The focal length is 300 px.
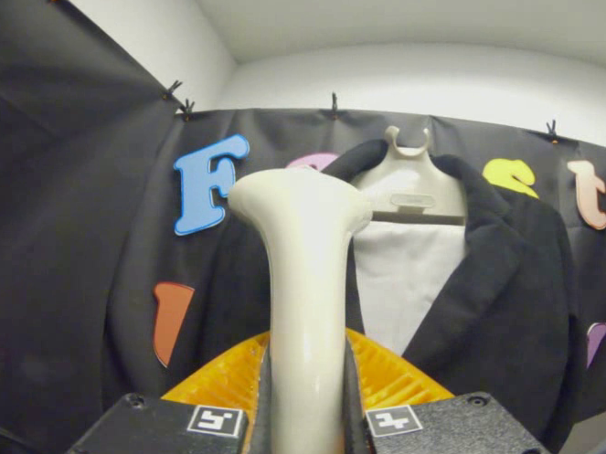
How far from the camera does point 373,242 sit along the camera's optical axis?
10.25 inches

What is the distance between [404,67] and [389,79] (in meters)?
0.168

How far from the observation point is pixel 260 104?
5.093 ft

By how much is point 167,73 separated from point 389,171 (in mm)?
1532

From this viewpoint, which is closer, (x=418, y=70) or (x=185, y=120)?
(x=185, y=120)

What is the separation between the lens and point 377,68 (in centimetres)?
142.7

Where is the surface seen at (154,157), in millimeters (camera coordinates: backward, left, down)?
(-860, 491, -256)

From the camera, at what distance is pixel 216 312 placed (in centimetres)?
25.1

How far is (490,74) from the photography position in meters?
1.167

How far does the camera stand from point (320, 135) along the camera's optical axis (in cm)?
91.2

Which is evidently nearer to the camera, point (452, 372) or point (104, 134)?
point (452, 372)

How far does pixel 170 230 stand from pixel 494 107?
4.825ft

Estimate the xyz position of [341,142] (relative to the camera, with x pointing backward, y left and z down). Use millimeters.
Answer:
(-890, -120, -303)

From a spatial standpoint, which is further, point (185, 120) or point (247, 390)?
point (185, 120)

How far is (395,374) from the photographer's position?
0.310 ft

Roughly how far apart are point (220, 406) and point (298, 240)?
3.54 inches

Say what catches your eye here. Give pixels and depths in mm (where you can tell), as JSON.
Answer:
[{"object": "pale hanger", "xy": [409, 186]}, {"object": "black jacket", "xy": [497, 310], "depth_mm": 196}, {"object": "cream-white garment steamer", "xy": [304, 291], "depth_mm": 125}]

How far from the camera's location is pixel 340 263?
0.141 metres
